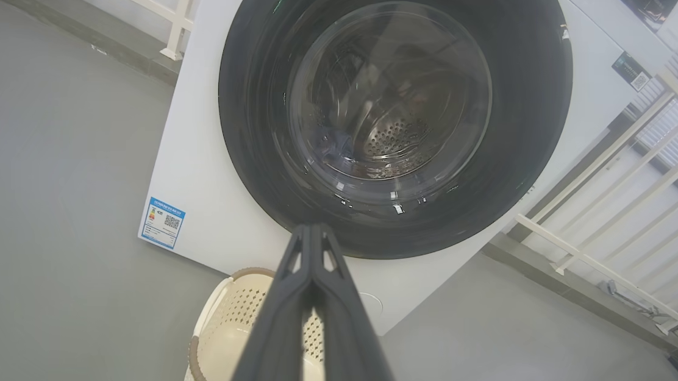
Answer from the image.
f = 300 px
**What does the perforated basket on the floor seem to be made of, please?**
Most likely plastic

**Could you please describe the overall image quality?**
Slightly hazy and soft

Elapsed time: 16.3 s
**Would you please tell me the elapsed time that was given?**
The elapsed time given is 16.3 s.

**i need the depth for the surface at 383,192
(Unit: centimetres) A rough figure will do. Format: JSON**
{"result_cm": 50}

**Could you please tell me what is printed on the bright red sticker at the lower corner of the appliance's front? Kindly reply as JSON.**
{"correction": "The sticker is blue and white, not bright red.", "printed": "a square code and some small text"}

